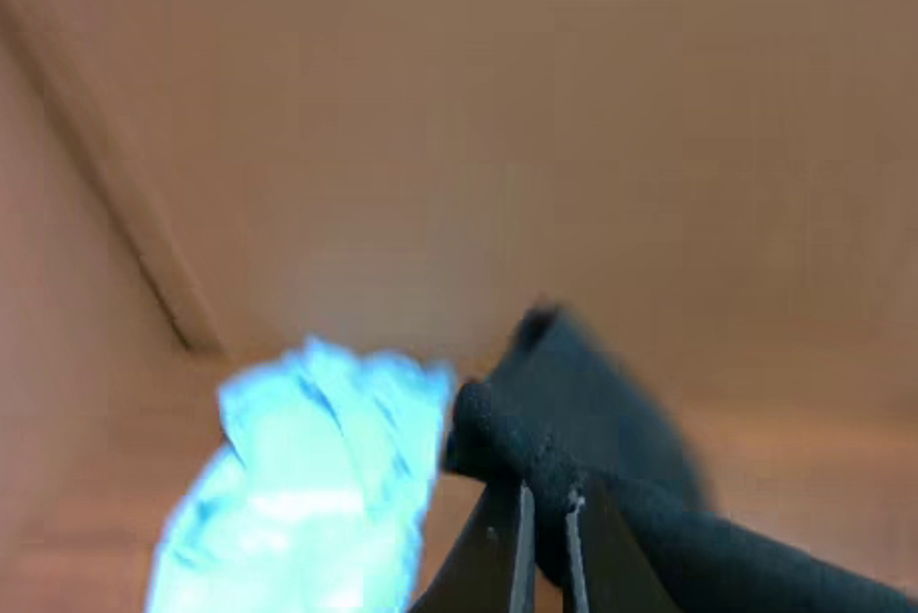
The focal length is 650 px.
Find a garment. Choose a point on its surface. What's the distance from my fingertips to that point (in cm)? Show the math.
Where the fingertips would meet: pixel (551, 494), depth ≈ 9.5 cm
Garment: pixel (290, 544), depth ≈ 66.4 cm
Forward = object depth - fingertip depth = 66.4 - 9.5 = 56.9 cm
Right of the fingertips ≈ -27.5 cm
Down from the fingertips ≈ 25.4 cm
Distance = sqrt(forward^2 + right^2 + down^2) = sqrt(56.9^2 + (-27.5)^2 + 25.4^2) = 68.1 cm
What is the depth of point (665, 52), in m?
0.552
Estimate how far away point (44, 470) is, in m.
0.703
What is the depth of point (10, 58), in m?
0.610
